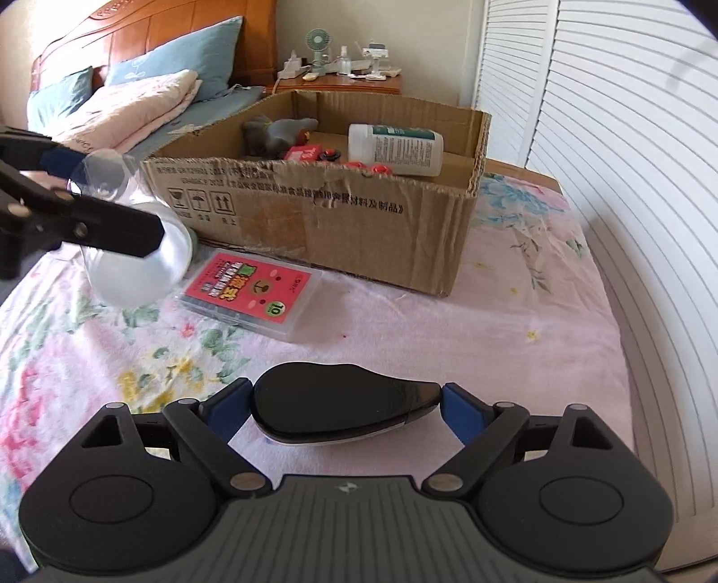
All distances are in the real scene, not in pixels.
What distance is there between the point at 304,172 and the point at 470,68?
1419 mm

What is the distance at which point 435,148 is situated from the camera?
0.853ft

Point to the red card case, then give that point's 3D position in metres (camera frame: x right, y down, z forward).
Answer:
[249, 289], at (-0.063, -0.011, 0.208)

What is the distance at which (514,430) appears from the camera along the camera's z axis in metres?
0.07

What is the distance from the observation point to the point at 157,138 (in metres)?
0.74

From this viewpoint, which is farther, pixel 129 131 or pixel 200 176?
pixel 129 131

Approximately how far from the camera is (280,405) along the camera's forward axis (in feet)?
0.41

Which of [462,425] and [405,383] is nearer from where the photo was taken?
[462,425]

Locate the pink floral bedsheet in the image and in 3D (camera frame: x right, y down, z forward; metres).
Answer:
(516, 341), at (0.104, 0.021, 0.189)

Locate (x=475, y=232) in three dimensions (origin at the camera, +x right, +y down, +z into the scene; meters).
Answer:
(0.108, -0.064, 0.267)

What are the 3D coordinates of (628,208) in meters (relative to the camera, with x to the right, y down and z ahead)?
(0.364, -0.129, 0.309)

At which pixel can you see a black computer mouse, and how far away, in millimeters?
[346, 404], 127 millimeters

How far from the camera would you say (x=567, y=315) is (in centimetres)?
20.0

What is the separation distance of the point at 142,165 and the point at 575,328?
13.73 inches

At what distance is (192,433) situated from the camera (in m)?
0.07

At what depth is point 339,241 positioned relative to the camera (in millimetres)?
206

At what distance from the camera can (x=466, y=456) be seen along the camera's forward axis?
0.06 meters

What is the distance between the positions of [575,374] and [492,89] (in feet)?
3.87

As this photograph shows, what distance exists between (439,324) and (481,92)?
132.2 centimetres

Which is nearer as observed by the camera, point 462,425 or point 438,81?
point 462,425
